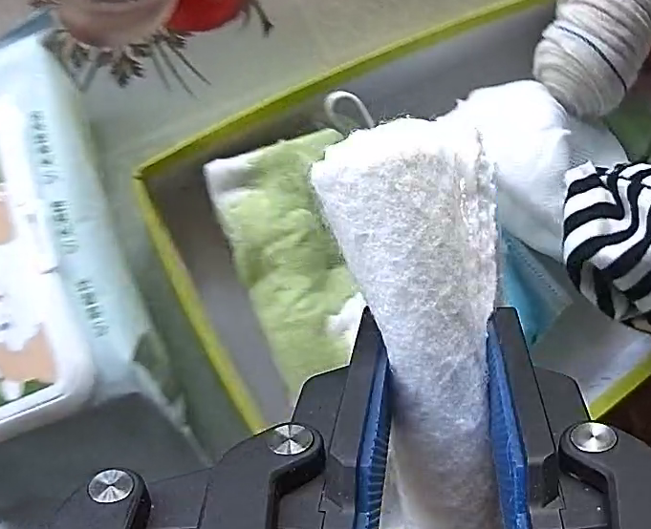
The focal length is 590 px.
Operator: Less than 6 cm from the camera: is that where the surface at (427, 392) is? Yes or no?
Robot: no
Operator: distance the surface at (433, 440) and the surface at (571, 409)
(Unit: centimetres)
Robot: roughly 3.2 cm
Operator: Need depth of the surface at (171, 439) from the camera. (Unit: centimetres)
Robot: roughly 16.9 cm
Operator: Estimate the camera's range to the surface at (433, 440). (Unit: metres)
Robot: roughly 0.110 m
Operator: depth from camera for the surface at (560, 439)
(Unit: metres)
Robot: roughly 0.080 m
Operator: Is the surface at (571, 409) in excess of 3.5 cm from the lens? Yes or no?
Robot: yes
